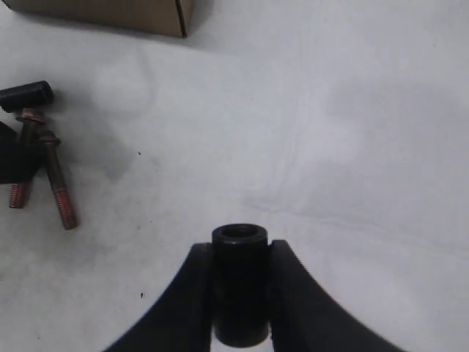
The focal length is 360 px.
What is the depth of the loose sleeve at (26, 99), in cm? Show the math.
Real span ≈ 1.6 cm
Endpoints: (23, 85), (28, 107)
Span in the image = √((28 - 23)² + (107 - 85)²) = 23 px
Distance = focal length × real span / span in the image = 360 × 1.6 / 23 = 25.0 cm
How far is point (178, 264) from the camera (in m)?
0.25
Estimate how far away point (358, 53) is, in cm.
29.3
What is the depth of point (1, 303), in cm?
24.4
